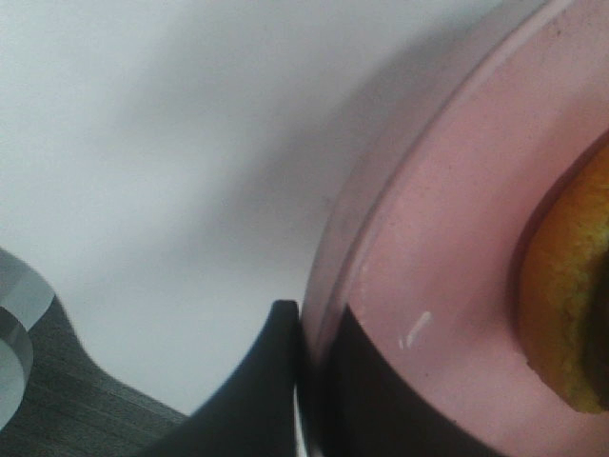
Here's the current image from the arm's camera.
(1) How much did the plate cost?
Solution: Can't tell from the photo.
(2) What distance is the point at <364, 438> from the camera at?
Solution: ~0.064 m.
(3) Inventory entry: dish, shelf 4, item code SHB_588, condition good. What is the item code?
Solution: The item code is SHB_588.
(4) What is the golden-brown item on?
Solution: It is on the pink plate.
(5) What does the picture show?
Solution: A close view of a pink plate holding a rounded golden-brown item, beside a smooth white surface, with a dark gripper part at the bottom edge and grey rounded objects at the left.
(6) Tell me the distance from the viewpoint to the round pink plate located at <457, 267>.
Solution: ~0.124 m.
